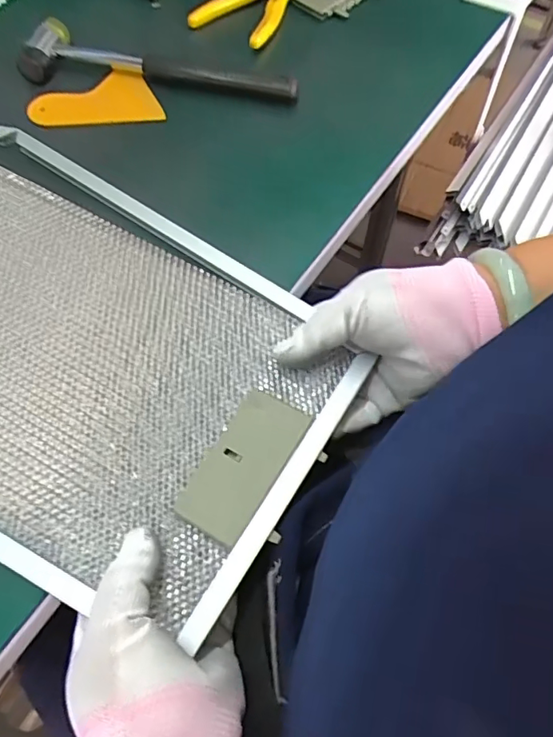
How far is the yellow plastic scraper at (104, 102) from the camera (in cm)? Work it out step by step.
Opposite edges: (26, 109), (159, 102)
Physical size: about 11.2 cm
Apparent size = sqrt((159 - 26)^2 + (109 - 102)^2) = 133 px
Focal length: about 530 px
Depth = focal length * physical size / apparent size = 530 * 11.2 / 133 = 44.6 cm
